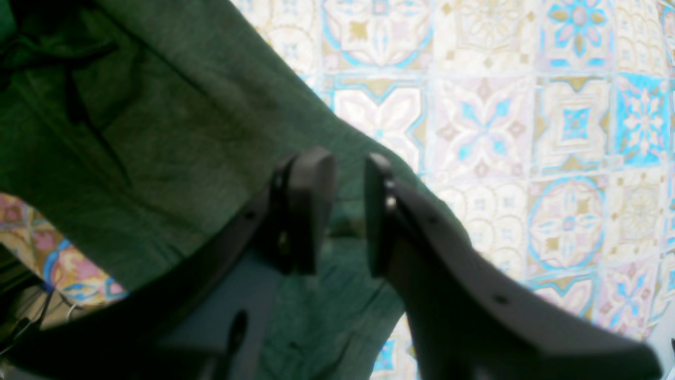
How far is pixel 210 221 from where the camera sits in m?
0.193

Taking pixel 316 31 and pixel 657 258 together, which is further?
pixel 657 258

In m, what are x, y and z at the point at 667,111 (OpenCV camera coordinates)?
(0.326, -0.078, 0.278)

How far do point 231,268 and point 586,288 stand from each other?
1.148ft

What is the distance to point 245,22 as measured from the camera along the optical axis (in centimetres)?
18.4

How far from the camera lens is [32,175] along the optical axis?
16.9 cm

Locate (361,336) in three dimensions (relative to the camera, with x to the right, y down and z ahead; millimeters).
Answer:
(19, 116, 228)

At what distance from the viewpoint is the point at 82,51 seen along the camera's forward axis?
0.166 m

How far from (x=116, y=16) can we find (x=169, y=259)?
15.0 centimetres

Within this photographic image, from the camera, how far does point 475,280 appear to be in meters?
0.058

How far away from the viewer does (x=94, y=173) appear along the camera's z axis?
17.5 cm

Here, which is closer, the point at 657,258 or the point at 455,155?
the point at 455,155

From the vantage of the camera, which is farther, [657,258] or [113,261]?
[657,258]

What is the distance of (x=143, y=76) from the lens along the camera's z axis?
17.4 centimetres

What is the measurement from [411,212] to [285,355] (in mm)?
190

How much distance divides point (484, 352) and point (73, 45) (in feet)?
0.788

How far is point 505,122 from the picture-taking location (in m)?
0.236

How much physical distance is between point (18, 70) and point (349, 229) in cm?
22.0

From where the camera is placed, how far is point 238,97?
18.9 centimetres

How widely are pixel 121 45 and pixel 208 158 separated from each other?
8.1cm

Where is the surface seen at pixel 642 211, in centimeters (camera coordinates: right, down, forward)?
(30.5, 2.1, 28.4)
